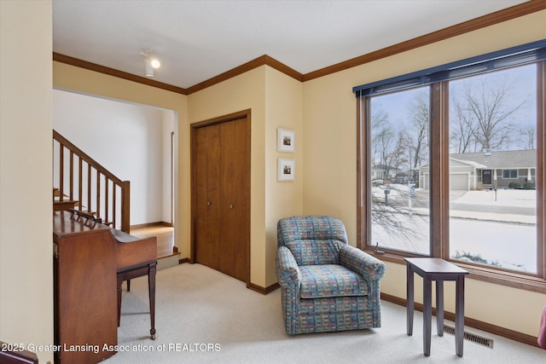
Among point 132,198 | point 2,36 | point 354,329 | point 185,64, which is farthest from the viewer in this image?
point 132,198

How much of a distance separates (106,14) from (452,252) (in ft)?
12.0

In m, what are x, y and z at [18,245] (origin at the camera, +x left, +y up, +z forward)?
(1.24, -0.31, 1.24)

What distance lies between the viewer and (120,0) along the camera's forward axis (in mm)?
1930

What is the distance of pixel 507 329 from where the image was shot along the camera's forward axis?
204 centimetres

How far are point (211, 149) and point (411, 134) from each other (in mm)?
2489

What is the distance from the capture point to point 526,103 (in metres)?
2.03

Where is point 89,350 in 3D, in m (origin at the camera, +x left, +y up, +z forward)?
(1.23, -1.13, 1.70)

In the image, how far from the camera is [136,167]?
5668 millimetres

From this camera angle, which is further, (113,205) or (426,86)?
(113,205)

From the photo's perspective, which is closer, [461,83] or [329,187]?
[461,83]

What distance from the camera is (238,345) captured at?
1942 millimetres

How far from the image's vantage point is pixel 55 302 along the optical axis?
164 cm

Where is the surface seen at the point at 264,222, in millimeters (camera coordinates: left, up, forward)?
(101, -461, 2865)

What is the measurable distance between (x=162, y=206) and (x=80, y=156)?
3452 mm

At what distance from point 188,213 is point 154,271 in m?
1.85

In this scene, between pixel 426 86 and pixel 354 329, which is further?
pixel 426 86

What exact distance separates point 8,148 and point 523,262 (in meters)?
3.47

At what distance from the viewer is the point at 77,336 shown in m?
1.65

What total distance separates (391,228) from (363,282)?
920mm

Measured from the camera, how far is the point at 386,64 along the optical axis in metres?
2.66

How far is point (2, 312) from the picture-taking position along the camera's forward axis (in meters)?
1.17

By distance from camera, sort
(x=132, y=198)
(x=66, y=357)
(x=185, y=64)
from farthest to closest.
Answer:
(x=132, y=198)
(x=185, y=64)
(x=66, y=357)
